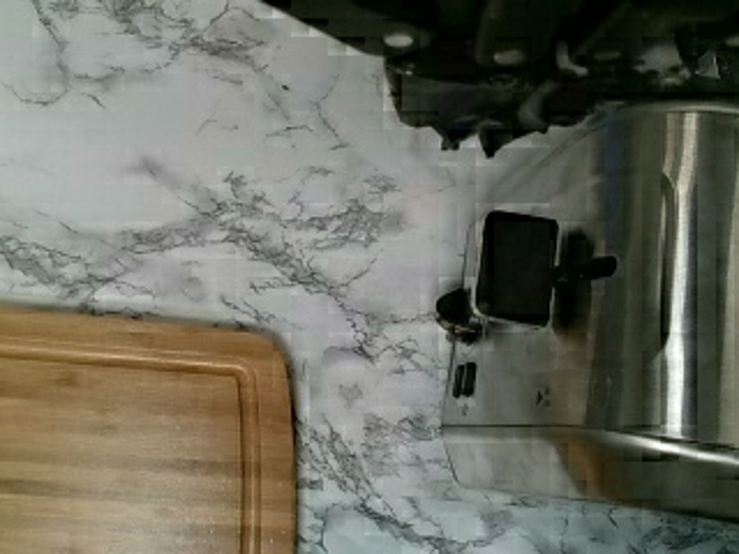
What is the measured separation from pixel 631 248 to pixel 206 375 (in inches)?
8.42

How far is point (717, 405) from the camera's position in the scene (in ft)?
0.720

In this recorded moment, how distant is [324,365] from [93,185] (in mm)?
160

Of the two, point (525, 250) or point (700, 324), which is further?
point (525, 250)

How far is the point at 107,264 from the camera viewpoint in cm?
37.7

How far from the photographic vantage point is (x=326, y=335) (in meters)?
0.389

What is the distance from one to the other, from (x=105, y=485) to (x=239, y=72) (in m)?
0.236

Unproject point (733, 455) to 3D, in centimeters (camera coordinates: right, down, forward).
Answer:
(10.8, 5.3, 21.7)

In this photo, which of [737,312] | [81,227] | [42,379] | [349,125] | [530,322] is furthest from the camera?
[349,125]

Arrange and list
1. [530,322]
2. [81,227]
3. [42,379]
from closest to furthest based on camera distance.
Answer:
[530,322] < [42,379] < [81,227]

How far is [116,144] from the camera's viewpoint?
1.286 feet

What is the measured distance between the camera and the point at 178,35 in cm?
41.2

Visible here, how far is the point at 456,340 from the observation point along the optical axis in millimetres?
365

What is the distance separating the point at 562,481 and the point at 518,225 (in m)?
0.091

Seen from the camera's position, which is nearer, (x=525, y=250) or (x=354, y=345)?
(x=525, y=250)

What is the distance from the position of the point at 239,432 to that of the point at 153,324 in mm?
69

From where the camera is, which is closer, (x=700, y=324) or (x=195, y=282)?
(x=700, y=324)

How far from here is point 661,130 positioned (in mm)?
242

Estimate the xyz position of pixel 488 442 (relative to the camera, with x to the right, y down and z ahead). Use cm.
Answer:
(5.0, 6.9, 30.0)

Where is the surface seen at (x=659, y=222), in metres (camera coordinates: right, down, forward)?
(0.093, -0.018, 0.233)

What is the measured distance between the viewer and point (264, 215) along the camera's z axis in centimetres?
39.7

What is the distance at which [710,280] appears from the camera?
225mm

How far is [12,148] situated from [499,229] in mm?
275
